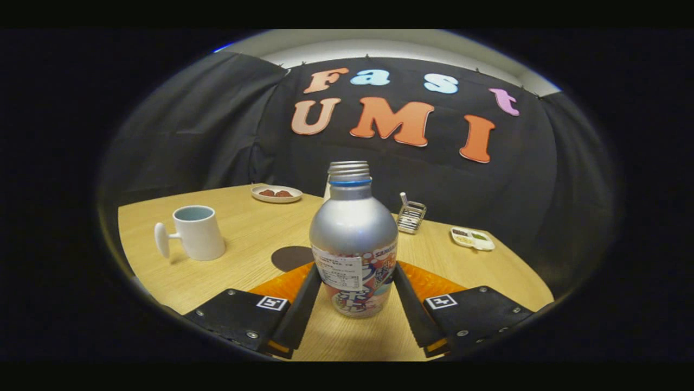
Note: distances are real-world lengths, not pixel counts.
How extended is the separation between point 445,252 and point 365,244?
16.51 inches

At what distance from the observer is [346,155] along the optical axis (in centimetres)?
86.9

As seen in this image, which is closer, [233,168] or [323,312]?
[323,312]

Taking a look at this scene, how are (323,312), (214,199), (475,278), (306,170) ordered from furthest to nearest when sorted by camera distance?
(306,170) > (214,199) > (475,278) > (323,312)

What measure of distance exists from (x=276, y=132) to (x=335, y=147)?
41.8 centimetres

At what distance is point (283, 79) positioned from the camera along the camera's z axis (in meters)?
0.847

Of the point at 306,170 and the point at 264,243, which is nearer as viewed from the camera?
the point at 264,243

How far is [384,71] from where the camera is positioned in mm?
681

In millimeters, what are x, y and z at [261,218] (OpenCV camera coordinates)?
(-256, 49, 448)

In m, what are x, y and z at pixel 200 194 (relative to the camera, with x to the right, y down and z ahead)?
(-0.597, -0.036, 0.507)

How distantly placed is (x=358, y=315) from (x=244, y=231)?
33.0cm

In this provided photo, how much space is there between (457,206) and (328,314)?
0.787 meters

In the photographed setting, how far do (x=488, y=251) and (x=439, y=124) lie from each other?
25.53 inches

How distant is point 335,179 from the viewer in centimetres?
10.7

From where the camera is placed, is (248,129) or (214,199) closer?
(214,199)

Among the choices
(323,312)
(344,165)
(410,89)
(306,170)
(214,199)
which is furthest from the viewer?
(306,170)

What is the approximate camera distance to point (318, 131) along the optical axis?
0.890 meters

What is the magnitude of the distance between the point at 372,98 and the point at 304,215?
2.390 feet

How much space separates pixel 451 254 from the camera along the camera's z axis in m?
0.403

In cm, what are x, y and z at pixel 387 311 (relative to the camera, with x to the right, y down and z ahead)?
(4.5, 16.2, 18.6)

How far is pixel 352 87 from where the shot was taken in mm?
765

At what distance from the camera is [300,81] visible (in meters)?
0.850

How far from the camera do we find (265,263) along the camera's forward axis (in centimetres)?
25.4
